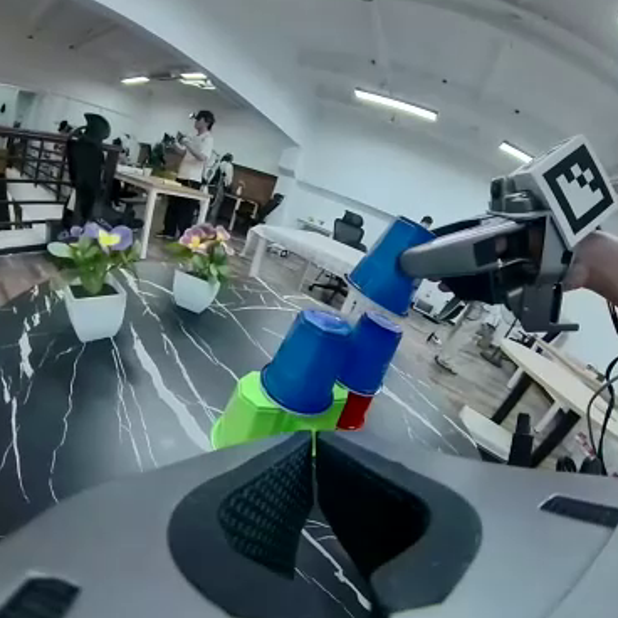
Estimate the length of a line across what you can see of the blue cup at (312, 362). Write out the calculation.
Real span ≈ 5.4 cm
Endpoints: (278, 352), (339, 371)
Span in the image = √((339 − 278)² + (371 − 352)²) = 64 px
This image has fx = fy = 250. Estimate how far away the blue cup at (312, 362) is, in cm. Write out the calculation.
Distance = focal length × real span / span in the image = 250 × 5.4 / 64 = 21.1 cm
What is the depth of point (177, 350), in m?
0.330
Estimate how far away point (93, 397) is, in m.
0.209
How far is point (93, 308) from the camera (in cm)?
24.6
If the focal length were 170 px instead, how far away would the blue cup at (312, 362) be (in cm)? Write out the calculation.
Distance = focal length × real span / span in the image = 170 × 5.4 / 64 = 14.3 cm
